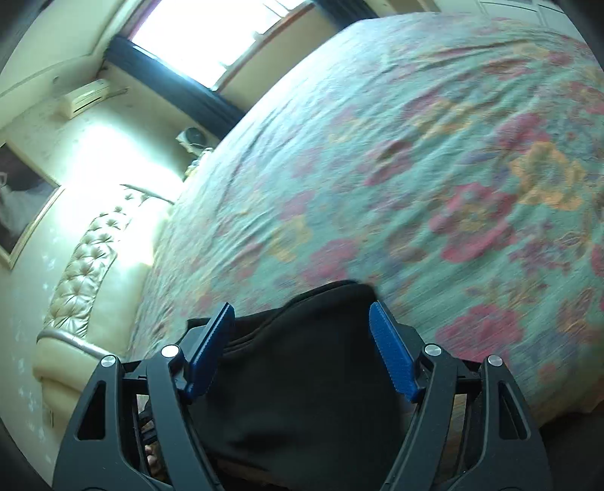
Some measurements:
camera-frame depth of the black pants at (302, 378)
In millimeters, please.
194

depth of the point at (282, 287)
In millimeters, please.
298

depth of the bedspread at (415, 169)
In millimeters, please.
229

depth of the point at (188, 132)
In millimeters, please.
2513

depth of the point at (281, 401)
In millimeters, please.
193

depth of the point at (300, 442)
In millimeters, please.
155

